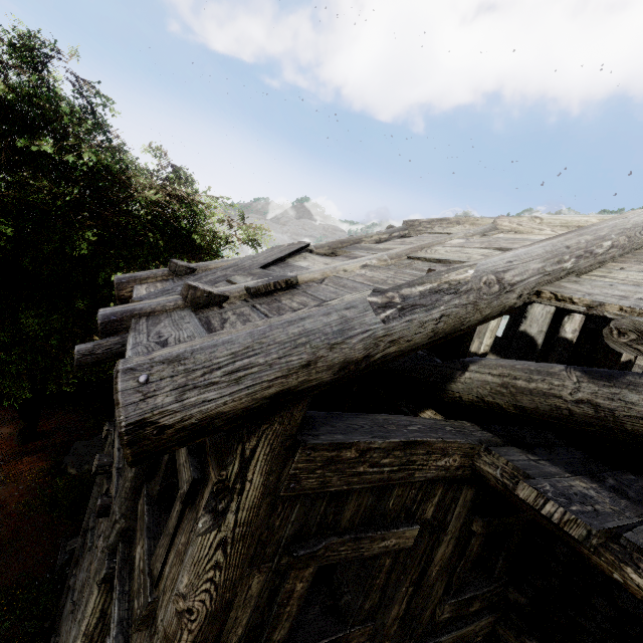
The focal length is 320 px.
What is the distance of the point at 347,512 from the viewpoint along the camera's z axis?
2.58 meters

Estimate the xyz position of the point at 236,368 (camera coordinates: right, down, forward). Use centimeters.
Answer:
(-45, 25, 169)

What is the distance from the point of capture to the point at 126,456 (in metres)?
1.50

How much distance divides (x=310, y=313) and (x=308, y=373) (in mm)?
377

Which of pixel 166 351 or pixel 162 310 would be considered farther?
pixel 162 310

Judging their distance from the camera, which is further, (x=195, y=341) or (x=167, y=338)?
(x=167, y=338)

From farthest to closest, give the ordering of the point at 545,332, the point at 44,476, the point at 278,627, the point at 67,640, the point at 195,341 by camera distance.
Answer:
the point at 44,476, the point at 545,332, the point at 67,640, the point at 278,627, the point at 195,341

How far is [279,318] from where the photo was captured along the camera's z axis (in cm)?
199

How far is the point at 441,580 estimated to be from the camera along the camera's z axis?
356 centimetres

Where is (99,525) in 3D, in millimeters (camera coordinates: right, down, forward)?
(-3758, 3468, 5453)

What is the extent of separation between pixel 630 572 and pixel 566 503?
19.8 inches

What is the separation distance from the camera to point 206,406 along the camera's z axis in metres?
1.61

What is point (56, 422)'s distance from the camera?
47.7 feet

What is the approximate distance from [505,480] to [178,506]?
2880 mm

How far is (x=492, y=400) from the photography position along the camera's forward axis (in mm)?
3072

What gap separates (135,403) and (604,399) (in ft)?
10.2

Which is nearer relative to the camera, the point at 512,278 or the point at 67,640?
the point at 512,278

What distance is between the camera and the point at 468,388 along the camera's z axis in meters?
3.27

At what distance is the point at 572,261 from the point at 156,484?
15.9 feet

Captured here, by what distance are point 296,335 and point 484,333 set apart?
10.3 meters

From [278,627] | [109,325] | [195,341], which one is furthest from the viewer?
[109,325]

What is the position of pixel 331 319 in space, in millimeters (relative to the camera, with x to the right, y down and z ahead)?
(59, -9, 1983)

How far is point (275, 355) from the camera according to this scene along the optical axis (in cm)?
178
